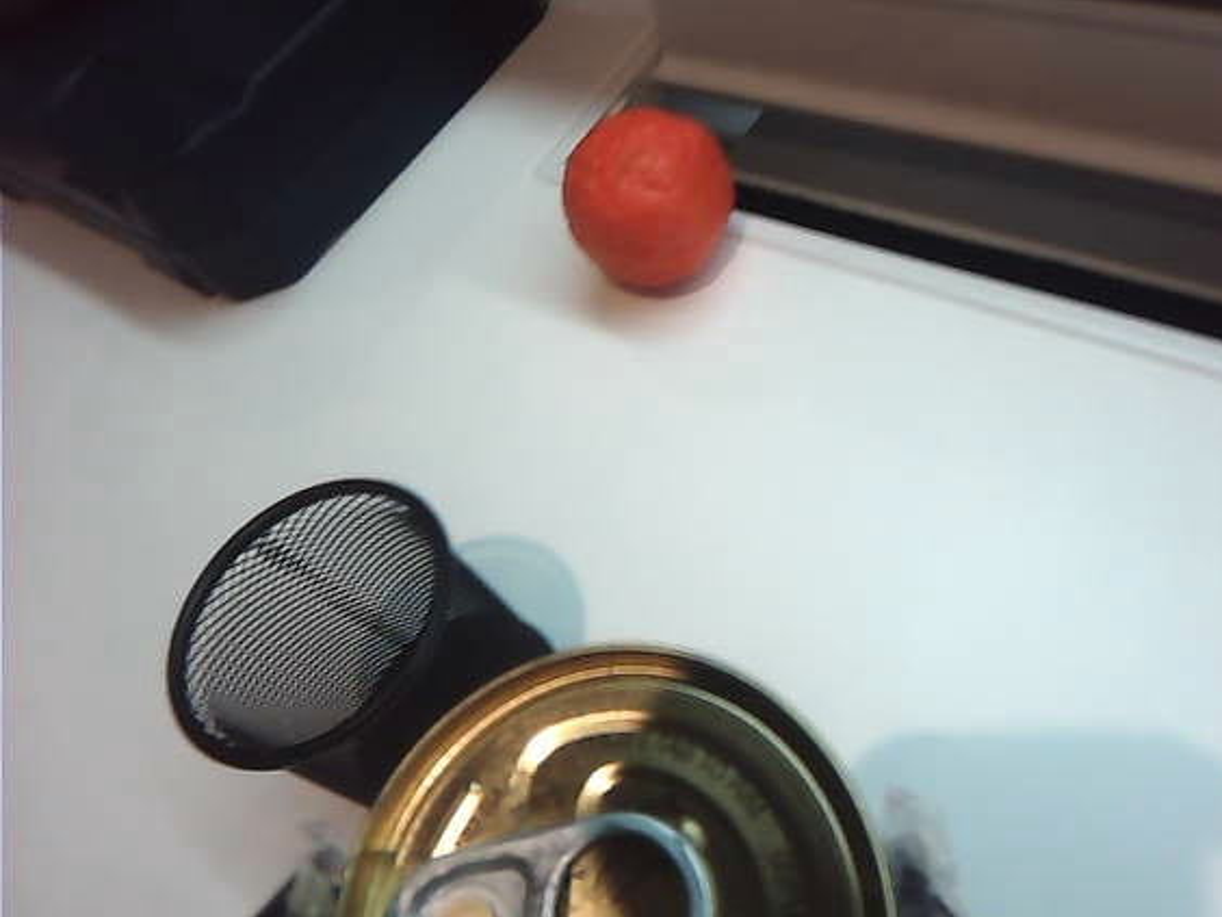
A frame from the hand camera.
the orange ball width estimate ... 2.8 inches
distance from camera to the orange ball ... 15.8 inches
